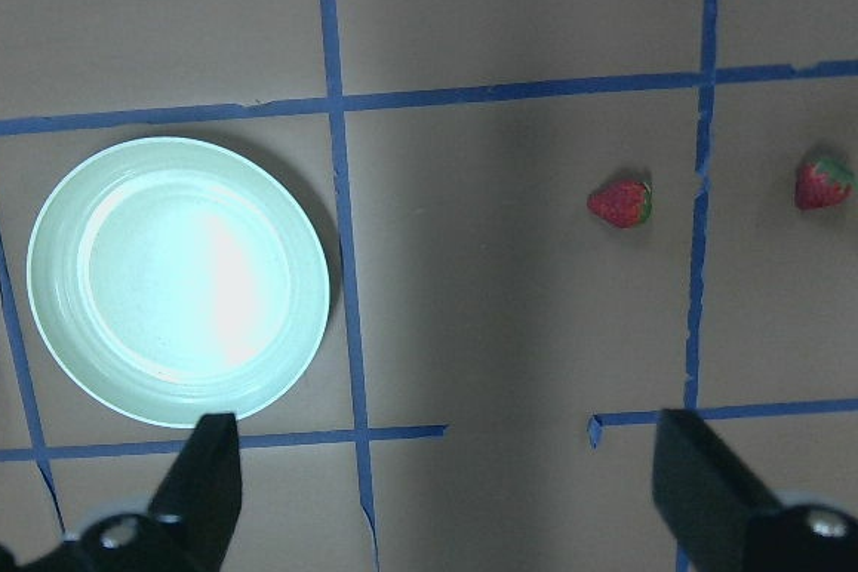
the strawberry @ (x=623, y=202) distance along gripper axis: 0.29 m
fingertip approach distance the pale mint plate @ (x=178, y=268): 0.30 m
hand-cam up/down offset from the tool axis to the strawberry @ (x=623, y=202): 0.02 m up
side offset from the fingertips to the strawberry @ (x=623, y=202): 0.12 m to the right
